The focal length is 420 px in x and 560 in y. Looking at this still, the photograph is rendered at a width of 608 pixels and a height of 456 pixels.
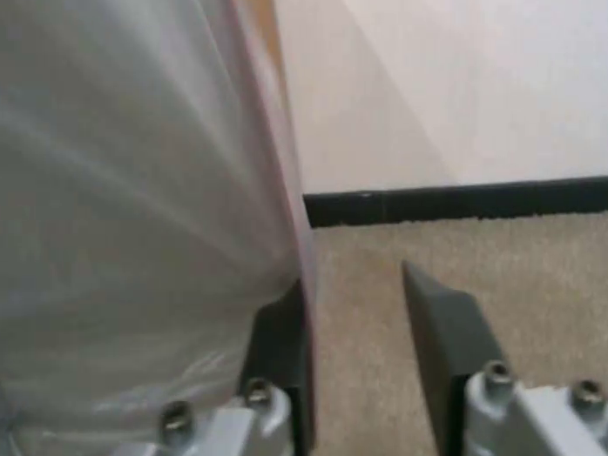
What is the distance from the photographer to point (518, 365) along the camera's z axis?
0.531 m

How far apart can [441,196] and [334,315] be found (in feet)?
0.824

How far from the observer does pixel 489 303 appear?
60.6 cm

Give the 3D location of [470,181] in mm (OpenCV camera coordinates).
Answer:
(286, -60, 713)

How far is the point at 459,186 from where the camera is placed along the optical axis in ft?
2.356

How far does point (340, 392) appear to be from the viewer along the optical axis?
1.829 feet

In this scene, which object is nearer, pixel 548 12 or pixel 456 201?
pixel 548 12

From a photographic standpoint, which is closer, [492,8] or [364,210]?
[492,8]

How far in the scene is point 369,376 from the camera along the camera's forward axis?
56.4cm

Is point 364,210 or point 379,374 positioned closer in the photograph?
point 379,374

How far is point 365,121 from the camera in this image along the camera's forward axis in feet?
2.315

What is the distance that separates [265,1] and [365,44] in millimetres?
157

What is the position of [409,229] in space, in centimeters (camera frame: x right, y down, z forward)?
(18.9, 0.2, 74.6)

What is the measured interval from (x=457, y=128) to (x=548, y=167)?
0.162 meters

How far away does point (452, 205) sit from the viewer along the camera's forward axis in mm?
729

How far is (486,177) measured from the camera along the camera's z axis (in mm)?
706

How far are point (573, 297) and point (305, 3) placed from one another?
51.1cm

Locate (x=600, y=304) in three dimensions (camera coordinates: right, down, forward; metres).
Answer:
(0.422, 0.081, 0.570)

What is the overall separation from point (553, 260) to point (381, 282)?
270 mm

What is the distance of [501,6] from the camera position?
60.3 centimetres

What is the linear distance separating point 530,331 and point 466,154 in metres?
0.246
